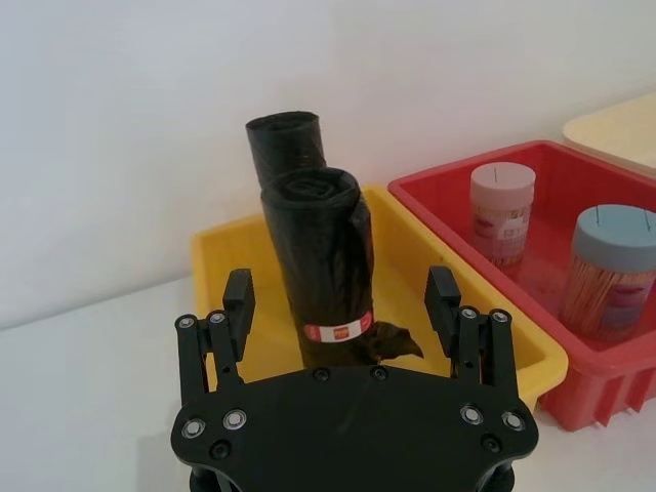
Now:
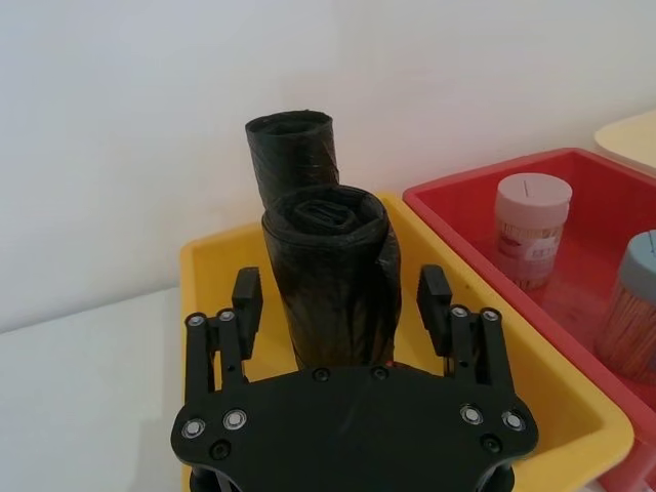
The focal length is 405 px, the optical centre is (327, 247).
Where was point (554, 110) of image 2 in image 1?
[525, 106]
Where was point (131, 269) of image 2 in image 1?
[144, 260]
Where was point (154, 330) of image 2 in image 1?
[166, 315]
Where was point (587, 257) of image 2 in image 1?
[558, 238]
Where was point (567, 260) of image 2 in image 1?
[539, 241]
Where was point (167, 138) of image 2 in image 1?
[176, 140]
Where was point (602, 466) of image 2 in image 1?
[542, 388]
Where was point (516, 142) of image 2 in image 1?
[491, 137]
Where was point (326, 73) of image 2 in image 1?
[315, 79]
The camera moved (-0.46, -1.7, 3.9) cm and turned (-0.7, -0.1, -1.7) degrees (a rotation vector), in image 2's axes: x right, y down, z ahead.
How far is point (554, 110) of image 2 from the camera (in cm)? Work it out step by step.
Match in image 1: (525, 106)
Lens distortion: small
Without the rotation = (525, 106) rotated by (0.7, 0.1, 1.7) degrees = (531, 106)
Disparity in x = 531 - 554 = -23 px
Pixels from centre = 531 - 327 = 204 px
Depth = (focal length * move right - pixels from centre * move ahead) / disparity = (405 * (-0.46) - 204 * 3.9) / (-23) = (-186.3 - 795.6) / (-23) = -981.9 / (-23) = 42.7 cm
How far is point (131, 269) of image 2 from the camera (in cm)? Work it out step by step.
Match in image 1: (144, 260)
Lens distortion: small
Without the rotation = (144, 260) rotated by (0.7, 0.1, 1.7) degrees = (145, 250)
Disparity in y = 250 - 269 = -19 px
Pixels from centre = 250 - 247 = 3 px
Depth = (focal length * move down - pixels from centre * move ahead) / disparity = (405 * (-1.7) - 3 * 3.9) / (-19) = (-688.5 - 11.7) / (-19) = -700.2 / (-19) = 36.9 cm
